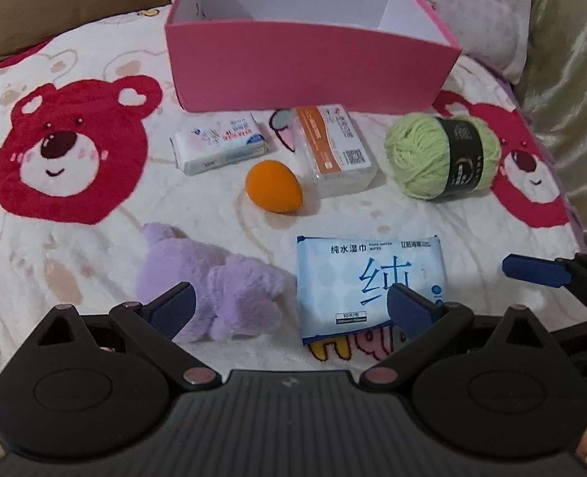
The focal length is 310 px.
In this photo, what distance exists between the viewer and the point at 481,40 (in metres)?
0.364

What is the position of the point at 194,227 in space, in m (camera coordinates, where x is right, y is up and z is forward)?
(-0.081, 0.008, 0.247)

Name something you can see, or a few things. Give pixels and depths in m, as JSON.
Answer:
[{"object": "orange label", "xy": [337, 150], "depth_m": 0.262}, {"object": "bed blanket", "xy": [90, 244], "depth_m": 0.224}]

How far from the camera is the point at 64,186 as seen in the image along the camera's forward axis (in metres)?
0.244

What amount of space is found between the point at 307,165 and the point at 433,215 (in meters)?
0.131

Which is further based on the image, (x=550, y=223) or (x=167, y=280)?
(x=550, y=223)

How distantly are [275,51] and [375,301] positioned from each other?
8.81 inches

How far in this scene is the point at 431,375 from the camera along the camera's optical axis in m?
0.060

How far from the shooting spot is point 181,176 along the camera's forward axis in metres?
0.268

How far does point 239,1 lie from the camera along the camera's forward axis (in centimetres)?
34.3

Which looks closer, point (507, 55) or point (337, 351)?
point (337, 351)

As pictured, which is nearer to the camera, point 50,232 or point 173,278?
point 173,278

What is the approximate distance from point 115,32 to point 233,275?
0.426m

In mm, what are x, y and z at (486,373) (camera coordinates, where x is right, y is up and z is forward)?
(45, -32, 57)

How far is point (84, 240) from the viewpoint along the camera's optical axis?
0.734 ft

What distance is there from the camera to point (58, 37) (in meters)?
0.323

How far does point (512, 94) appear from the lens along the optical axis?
39.8 cm

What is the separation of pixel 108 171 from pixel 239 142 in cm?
13.3
